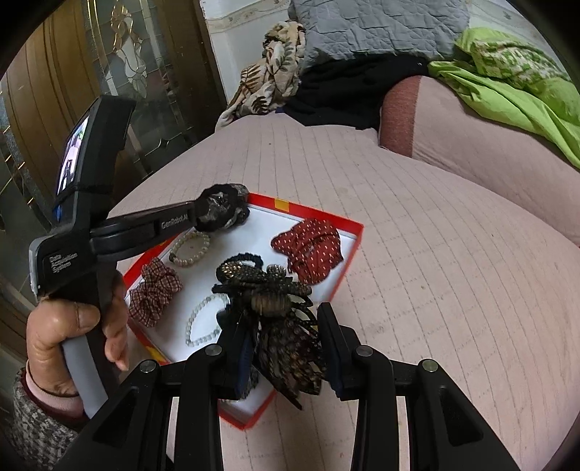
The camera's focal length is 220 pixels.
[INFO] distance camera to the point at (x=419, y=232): 28.8 centimetres
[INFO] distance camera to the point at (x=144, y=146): 77.1 centimetres
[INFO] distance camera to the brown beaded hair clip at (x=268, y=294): 10.8 centimetres
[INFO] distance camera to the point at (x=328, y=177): 40.6 centimetres
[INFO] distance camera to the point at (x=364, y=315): 22.6 centimetres
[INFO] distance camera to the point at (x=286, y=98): 64.8 centimetres
